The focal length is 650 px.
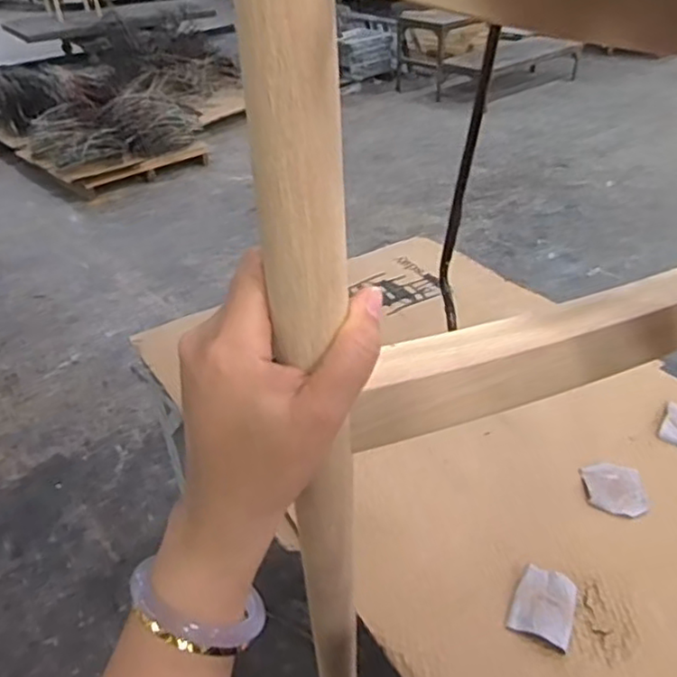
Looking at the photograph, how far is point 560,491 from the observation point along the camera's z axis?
1.26 meters

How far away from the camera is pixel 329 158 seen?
24.1cm

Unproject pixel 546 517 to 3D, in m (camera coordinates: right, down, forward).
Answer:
(0.385, 0.331, 1.201)

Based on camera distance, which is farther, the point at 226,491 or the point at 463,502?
the point at 463,502

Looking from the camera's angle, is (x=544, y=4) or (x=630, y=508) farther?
(x=630, y=508)

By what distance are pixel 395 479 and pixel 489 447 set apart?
0.23m

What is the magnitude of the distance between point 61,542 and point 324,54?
2062 mm

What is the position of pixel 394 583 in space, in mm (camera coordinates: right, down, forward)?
(94, 407, 1079)

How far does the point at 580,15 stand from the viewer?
7.86 inches

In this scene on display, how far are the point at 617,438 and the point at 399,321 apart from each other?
671 millimetres

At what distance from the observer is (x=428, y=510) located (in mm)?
1228

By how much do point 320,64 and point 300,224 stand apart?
0.06m

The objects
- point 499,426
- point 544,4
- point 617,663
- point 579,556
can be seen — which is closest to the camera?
point 544,4

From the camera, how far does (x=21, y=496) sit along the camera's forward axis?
7.047 ft

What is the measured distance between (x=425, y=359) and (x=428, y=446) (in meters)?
1.05

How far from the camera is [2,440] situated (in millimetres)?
2386

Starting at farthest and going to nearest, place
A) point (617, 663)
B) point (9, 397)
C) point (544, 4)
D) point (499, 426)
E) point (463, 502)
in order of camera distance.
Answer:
point (9, 397) → point (499, 426) → point (463, 502) → point (617, 663) → point (544, 4)

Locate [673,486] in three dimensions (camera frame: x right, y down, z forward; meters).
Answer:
(0.630, 0.277, 1.220)

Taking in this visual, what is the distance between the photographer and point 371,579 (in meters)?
1.08

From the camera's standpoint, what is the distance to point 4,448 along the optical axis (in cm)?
234.8

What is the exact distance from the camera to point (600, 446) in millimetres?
1356

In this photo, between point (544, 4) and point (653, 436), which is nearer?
point (544, 4)

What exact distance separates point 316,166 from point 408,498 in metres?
1.09
